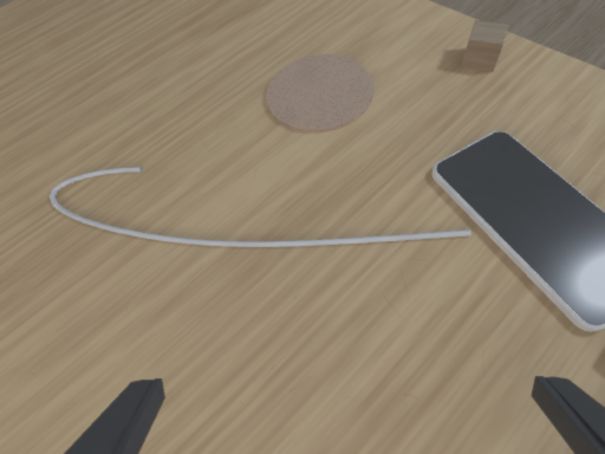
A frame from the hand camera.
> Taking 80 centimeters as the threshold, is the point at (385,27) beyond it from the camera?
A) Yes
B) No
B
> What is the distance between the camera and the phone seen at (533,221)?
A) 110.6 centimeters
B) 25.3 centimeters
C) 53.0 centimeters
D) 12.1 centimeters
B
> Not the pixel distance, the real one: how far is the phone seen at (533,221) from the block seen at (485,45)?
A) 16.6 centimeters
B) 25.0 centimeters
A
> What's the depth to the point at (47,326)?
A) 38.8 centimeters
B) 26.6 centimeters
B
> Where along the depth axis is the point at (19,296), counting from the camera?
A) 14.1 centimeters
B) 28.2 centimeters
B
